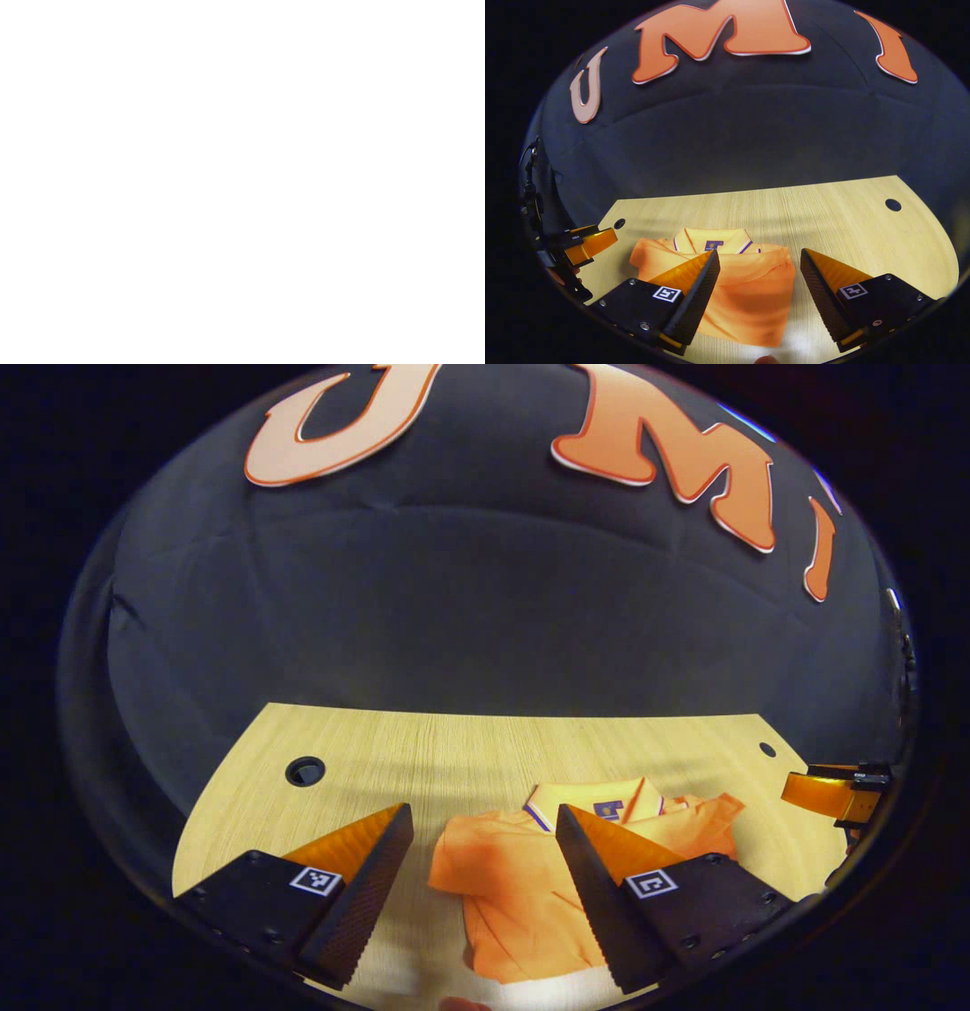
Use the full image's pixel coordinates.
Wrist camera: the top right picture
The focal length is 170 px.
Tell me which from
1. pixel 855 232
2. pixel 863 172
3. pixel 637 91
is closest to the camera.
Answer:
pixel 855 232

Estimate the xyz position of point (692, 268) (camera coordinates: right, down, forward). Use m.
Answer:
(-0.031, 0.077, 0.111)

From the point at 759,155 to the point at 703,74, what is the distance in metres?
0.242

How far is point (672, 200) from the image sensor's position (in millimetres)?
504

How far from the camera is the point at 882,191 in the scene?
0.970 feet

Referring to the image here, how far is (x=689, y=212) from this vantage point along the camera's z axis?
0.431m

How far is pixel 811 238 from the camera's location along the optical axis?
266 mm

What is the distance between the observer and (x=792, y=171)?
1.268 ft

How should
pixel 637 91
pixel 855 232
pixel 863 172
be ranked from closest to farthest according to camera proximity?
pixel 855 232, pixel 637 91, pixel 863 172

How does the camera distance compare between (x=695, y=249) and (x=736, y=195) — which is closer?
(x=695, y=249)

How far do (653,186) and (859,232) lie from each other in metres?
0.573

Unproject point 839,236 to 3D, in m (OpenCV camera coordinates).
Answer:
(0.216, 0.122, 0.248)

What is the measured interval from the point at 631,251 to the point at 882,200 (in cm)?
66.5

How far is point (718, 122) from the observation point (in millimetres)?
318

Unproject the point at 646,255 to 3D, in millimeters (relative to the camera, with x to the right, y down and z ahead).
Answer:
(-192, 184, 300)

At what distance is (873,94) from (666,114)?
0.458 m

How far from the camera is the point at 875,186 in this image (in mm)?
321

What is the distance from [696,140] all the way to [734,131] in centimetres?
8.9

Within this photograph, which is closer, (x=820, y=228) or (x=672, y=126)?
(x=820, y=228)

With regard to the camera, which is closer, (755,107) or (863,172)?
(755,107)

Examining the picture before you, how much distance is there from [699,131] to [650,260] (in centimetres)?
33.7

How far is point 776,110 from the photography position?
281 millimetres

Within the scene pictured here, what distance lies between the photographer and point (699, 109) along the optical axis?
0.301 metres
